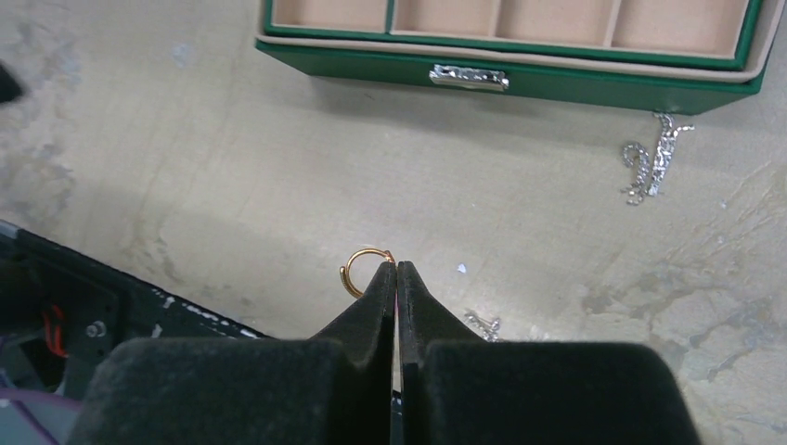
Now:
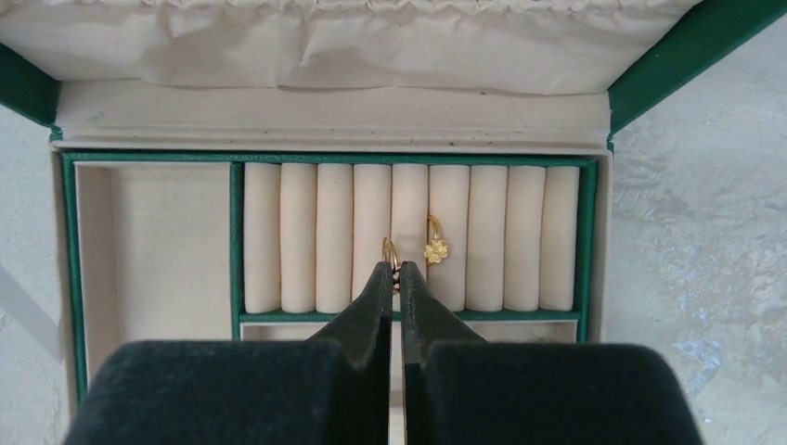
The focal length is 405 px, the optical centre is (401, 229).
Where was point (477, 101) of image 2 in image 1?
out of view
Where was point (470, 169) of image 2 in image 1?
out of view
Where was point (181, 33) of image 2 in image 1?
out of view
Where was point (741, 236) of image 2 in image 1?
out of view
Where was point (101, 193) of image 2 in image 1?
out of view
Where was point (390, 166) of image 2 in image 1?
out of view
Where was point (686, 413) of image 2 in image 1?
on the gripper
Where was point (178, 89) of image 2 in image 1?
out of view
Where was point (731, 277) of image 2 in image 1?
out of view
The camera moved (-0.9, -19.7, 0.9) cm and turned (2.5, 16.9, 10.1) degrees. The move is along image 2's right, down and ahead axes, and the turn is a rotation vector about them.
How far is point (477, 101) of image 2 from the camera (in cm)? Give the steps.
In image 1: out of view, so can't triangulate
Depth ≈ 16.1 cm
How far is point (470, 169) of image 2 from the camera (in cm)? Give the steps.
In image 1: out of view, so can't triangulate
Depth ≈ 16.9 cm
